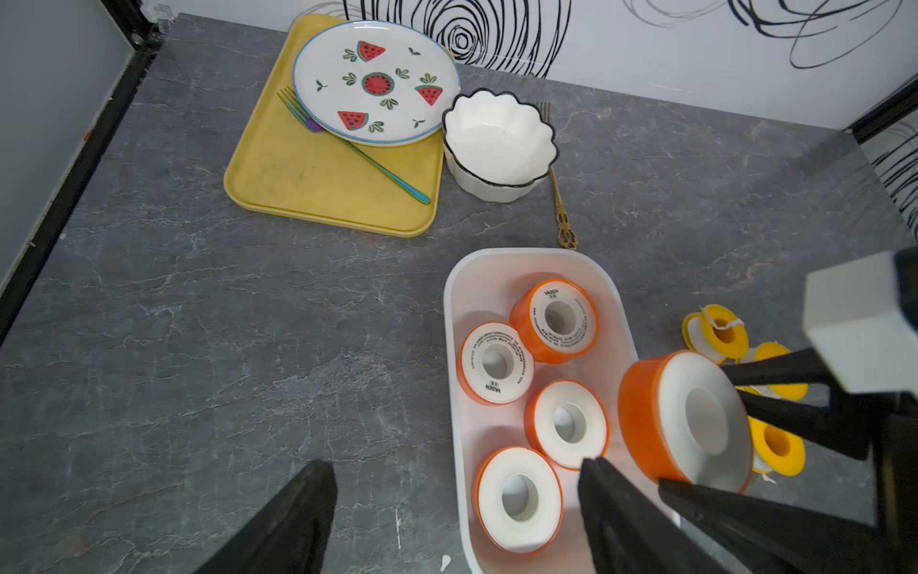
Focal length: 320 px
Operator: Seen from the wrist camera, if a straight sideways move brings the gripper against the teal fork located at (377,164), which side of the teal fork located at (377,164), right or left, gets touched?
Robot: right
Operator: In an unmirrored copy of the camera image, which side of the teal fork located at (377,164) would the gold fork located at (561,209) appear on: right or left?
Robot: right
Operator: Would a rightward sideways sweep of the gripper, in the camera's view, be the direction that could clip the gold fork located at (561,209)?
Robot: yes
